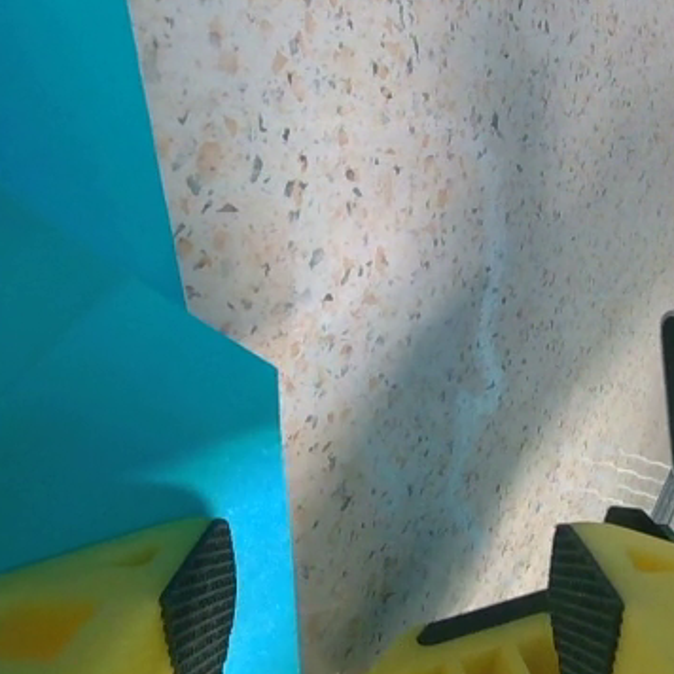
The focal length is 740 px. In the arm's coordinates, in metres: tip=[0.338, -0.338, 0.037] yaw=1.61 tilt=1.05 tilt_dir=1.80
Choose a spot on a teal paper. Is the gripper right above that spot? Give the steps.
Teal paper: at (4, 398)
Spot straight below the gripper: (262, 505)
Gap right in the picture ~ -0.033 m
Gap up in the picture ~ 0.030 m
Picture right, in the arm's axes = (cos(yaw), sin(yaw)) = (cos(1.61), sin(1.61)) = (-0.039, 0.999)
Picture up, in the arm's axes = (-sin(yaw), cos(yaw)) = (-0.999, -0.039)
Move = gap right * picture right + gap up * picture up = -0.033 * (-0.039, 0.999) + 0.030 * (-0.999, -0.039) = (-0.029, -0.034) m
Target = tip + move = (0.338, -0.338) + (-0.029, -0.034) = (0.309, -0.372) m
Length of the move = sqrt((-0.029)**2 + (-0.034)**2) = 0.045 m
Lined up (within 0.02 m)? 0.045 >= 0.02, so no
